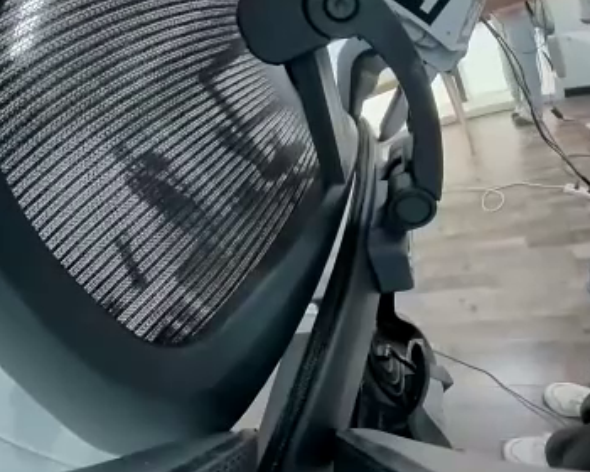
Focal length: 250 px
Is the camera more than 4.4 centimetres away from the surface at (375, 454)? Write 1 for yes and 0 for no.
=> 1
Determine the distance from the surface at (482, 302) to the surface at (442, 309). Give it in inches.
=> About 7.4 inches, straight-line.
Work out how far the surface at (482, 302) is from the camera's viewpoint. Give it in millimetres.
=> Looks like 967 millimetres.
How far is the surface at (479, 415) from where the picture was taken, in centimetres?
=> Maybe 64.4 centimetres.
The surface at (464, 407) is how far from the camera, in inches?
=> 27.3 inches or so.
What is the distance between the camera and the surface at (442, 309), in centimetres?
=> That's 104.9 centimetres.
